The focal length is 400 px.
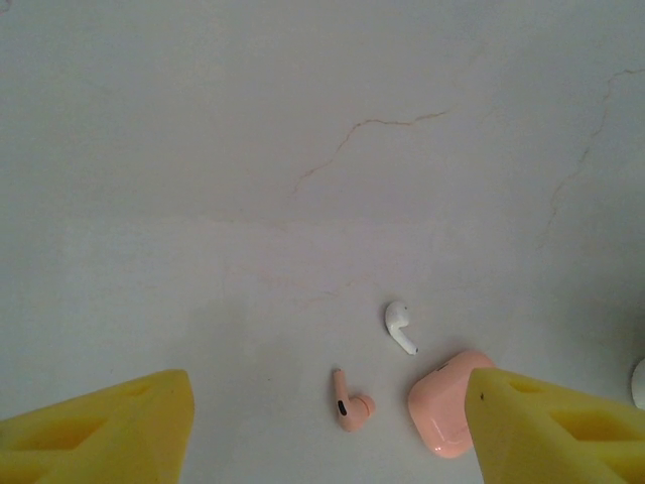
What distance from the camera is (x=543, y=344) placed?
264 millimetres

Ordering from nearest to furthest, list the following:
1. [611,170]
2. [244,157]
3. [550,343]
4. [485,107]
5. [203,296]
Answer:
1. [203,296]
2. [244,157]
3. [550,343]
4. [485,107]
5. [611,170]

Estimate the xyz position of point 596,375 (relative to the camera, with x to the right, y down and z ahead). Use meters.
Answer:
(0.188, 0.093, 0.270)

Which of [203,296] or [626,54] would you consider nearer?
[203,296]

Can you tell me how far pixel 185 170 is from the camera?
8.88 inches

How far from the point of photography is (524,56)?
30.8cm

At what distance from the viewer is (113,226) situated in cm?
21.1

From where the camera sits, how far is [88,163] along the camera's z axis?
21.3 cm

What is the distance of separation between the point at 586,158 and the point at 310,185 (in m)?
0.22

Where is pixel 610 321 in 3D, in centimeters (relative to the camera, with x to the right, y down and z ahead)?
(20.7, 5.7, 28.2)

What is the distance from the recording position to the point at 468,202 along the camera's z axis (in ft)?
0.89

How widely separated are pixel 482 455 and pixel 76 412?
0.08 meters

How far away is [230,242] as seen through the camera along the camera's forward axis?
22.5 cm

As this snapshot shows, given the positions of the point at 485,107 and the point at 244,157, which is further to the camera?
the point at 485,107

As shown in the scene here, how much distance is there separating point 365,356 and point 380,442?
0.159ft

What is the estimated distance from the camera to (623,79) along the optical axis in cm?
33.3

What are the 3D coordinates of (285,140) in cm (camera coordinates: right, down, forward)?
(-2.3, -6.2, 24.5)

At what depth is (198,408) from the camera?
20.4 centimetres

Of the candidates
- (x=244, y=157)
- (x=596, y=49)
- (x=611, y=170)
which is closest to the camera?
(x=244, y=157)

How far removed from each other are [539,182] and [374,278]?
0.15 m

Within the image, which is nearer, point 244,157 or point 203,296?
point 203,296

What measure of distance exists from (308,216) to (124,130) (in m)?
0.12

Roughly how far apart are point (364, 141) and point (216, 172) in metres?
0.10
